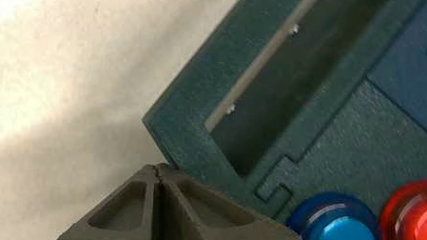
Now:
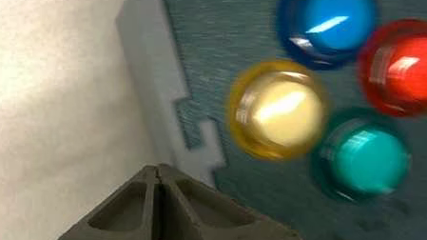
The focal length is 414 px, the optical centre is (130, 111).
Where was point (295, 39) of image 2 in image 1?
moved
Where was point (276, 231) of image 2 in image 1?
on the gripper
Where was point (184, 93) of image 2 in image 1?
moved
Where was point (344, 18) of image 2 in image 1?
moved
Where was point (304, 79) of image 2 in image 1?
moved
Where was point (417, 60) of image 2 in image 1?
moved
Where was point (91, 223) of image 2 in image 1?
on the gripper
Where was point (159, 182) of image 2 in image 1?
on the gripper
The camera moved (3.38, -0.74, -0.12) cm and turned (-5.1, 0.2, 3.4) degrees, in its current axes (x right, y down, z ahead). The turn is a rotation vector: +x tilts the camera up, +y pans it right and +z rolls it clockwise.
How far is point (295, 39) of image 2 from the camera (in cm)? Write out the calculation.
Match in image 1: it moved, so can't triangulate
Estimated depth ≈ 13.6 cm
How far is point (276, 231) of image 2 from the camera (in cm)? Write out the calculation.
Match in image 1: it moves with the camera, so can't triangulate
Estimated depth ≈ 8.5 cm
